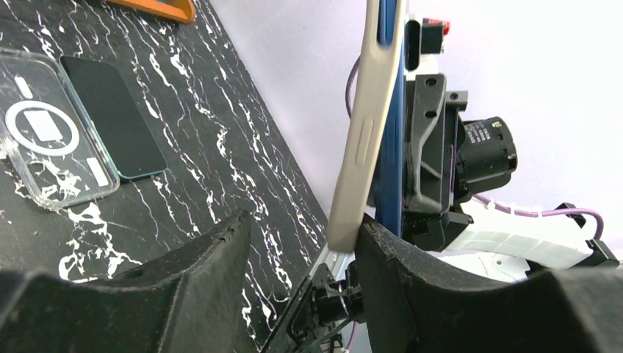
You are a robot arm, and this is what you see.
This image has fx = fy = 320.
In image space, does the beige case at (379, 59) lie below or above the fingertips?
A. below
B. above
B. above
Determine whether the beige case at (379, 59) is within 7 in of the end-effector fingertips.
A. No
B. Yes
B. Yes
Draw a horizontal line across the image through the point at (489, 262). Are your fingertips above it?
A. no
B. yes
B. yes
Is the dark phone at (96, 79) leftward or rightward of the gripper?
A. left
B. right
A. left
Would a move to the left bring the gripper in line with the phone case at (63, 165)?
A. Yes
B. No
A. Yes
